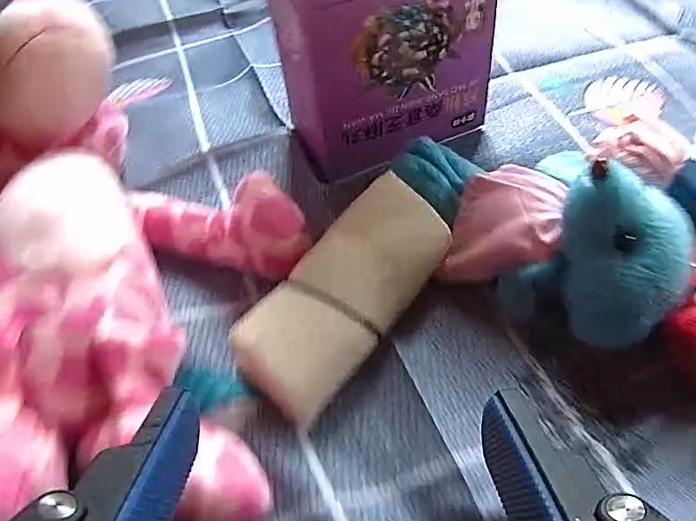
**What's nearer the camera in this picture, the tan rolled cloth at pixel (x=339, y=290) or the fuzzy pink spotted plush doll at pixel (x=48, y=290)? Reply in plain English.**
Comparing the tan rolled cloth at pixel (x=339, y=290) and the fuzzy pink spotted plush doll at pixel (x=48, y=290), the smaller distance from the camera belongs to the fuzzy pink spotted plush doll.

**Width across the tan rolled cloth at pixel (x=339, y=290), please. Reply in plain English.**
A grasp on the tan rolled cloth at pixel (x=339, y=290) requires a jaw opening of about 2 inches.

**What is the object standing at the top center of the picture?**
A purple box

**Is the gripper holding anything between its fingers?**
No, nothing.

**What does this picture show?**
Plush toys, a tan bundle with a dark band around it and a purple box lie on a grey checked cloth, with a gripper's two fingers at the bottom.

